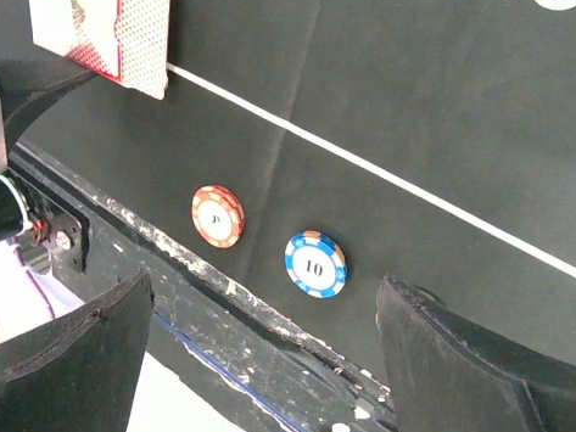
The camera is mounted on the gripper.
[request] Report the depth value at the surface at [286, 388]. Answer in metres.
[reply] 0.370 m
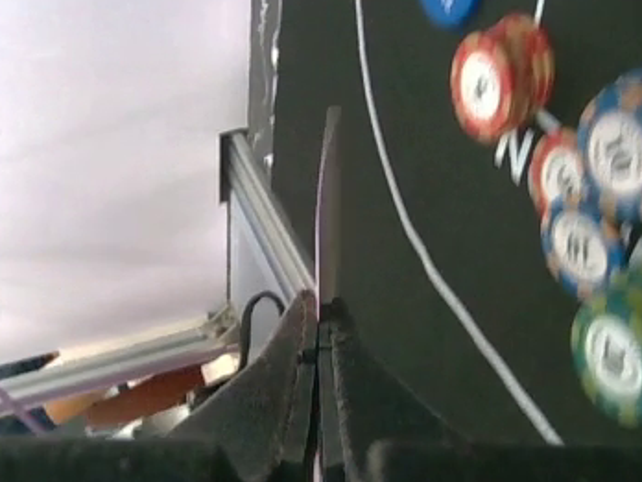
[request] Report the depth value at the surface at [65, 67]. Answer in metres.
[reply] 0.618 m
